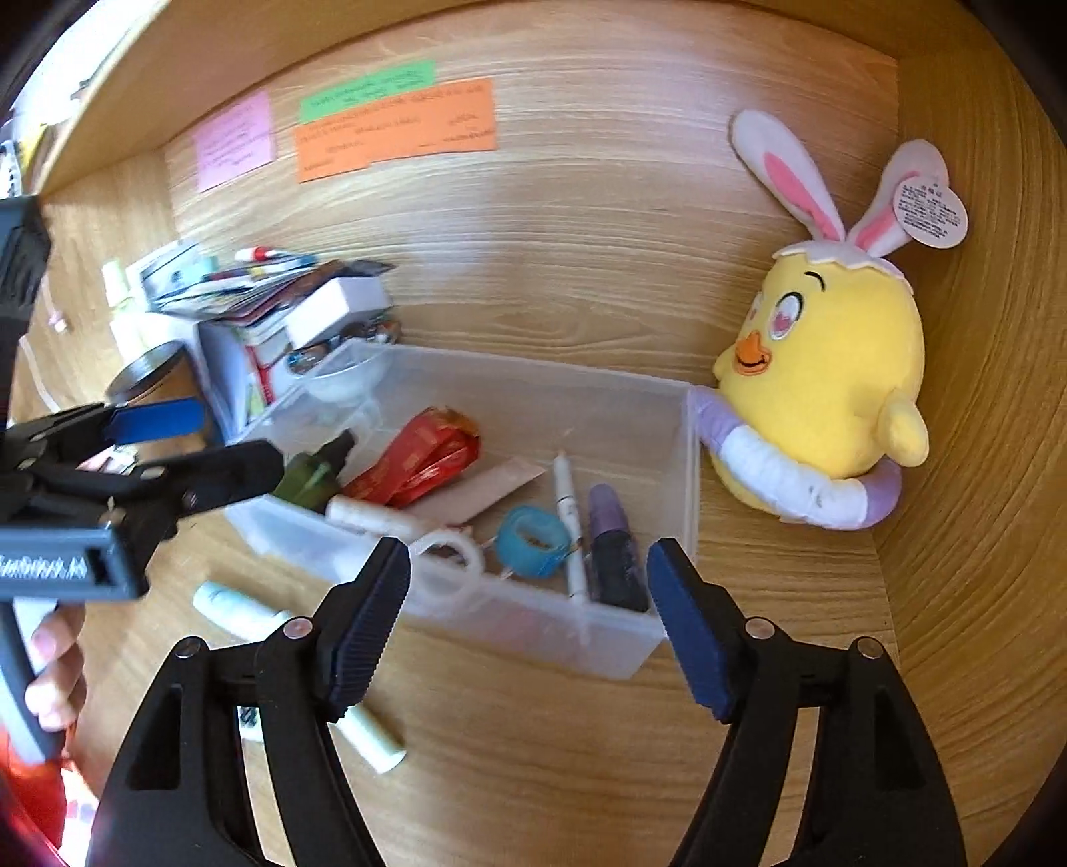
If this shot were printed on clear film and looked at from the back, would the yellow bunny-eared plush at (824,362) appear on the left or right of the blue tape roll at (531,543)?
Left
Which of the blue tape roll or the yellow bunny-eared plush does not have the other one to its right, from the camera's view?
The yellow bunny-eared plush
